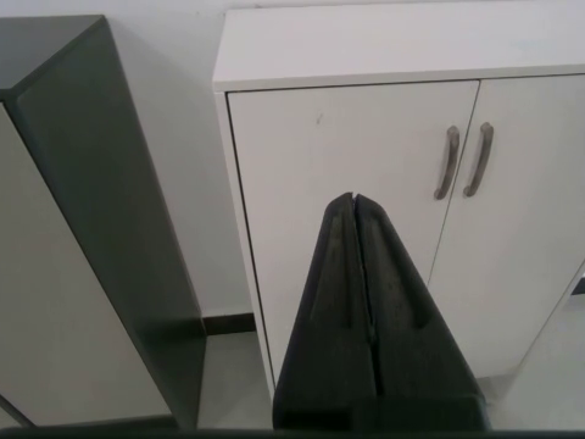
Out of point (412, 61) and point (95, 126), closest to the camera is point (412, 61).
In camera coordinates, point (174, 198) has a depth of 737 millimetres.
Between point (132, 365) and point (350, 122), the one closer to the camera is point (350, 122).
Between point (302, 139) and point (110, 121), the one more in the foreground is point (302, 139).
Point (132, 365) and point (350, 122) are 471 millimetres apart.
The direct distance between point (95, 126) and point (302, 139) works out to 270 millimetres.
